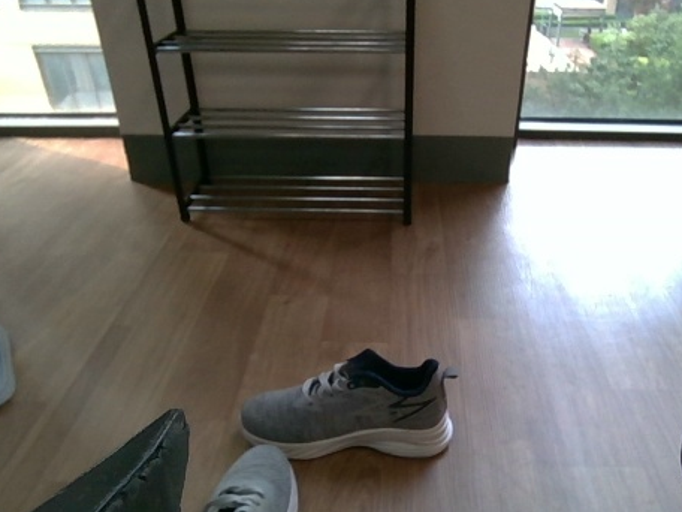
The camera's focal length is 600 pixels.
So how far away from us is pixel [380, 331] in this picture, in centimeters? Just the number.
95.5
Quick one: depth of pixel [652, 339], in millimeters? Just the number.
905
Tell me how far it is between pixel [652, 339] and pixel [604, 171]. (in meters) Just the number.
0.792
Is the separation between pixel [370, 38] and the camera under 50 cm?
no
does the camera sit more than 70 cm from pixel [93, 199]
yes
